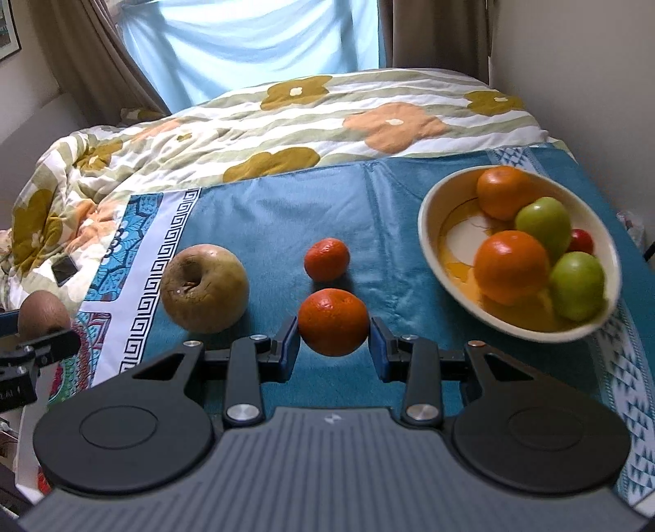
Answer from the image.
Query: Which is nearer to the camera, would you say: the blue cloth seen at (254,221) or the fruit bowl seen at (433,228)?
Result: fruit bowl
Query: How far off is the tangerine seen at (333,321) from whoever took this picture in cm? Leave out the unit.
Result: 12.6
Query: Distance of the apple seen at (204,282) from camera < 43 cm? Reply YES or NO.
Result: YES
Query: Estimate the real-world distance between the fruit bowl seen at (433,228) and the apple seen at (204,282). Give it in cm. Leave out the unit.
Result: 19.5
Query: distance camera the spot at pixel (416,24)
Give it in cm. Leave out the unit.
Result: 105.5
Query: I want to know how far the spot at pixel (455,360) is from the camera. Give it in cm. Leave out the unit.
Result: 9.0
Query: Depth difference? the spot at pixel (152,173) vs. the spot at pixel (382,148). Give it in cm. Leave out the unit.
Result: 12.4
Query: Order the spot at pixel (574,158) and the spot at pixel (420,9) by distance to the camera: which is closest?
Result: spot at pixel (574,158)
